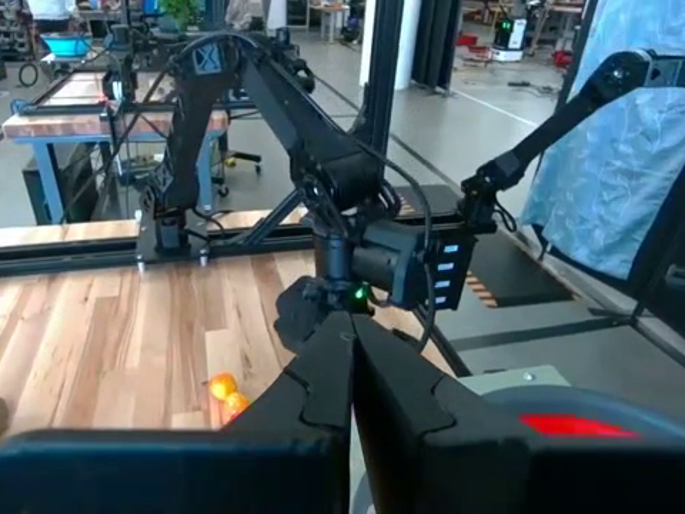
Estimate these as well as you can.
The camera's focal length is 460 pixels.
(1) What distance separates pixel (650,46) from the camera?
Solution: approx. 195.6 cm
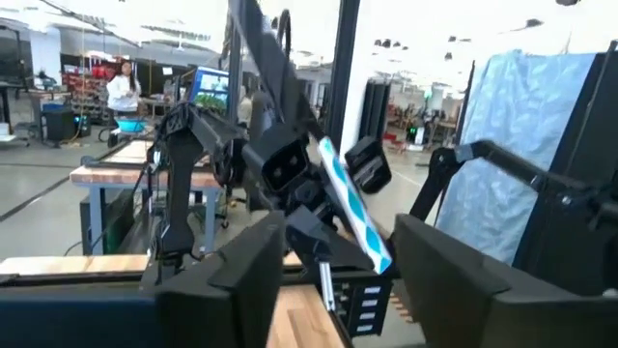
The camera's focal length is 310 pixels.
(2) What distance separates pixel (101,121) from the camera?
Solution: approx. 522.0 cm
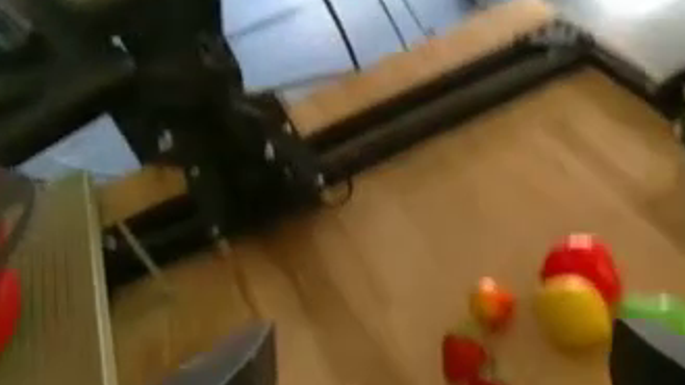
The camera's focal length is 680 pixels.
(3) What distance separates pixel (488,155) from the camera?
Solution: approx. 63.8 cm
